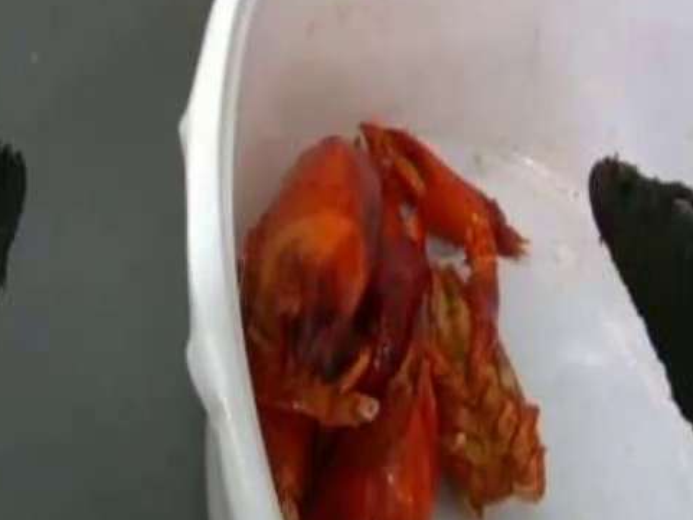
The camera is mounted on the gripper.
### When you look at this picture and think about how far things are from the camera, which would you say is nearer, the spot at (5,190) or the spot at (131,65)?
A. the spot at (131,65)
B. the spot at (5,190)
B.

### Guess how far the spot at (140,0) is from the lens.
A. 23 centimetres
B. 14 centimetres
A.

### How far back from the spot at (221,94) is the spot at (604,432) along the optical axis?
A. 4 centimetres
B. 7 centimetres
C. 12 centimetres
C.

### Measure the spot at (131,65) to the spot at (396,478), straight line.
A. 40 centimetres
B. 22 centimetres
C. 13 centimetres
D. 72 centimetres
C.

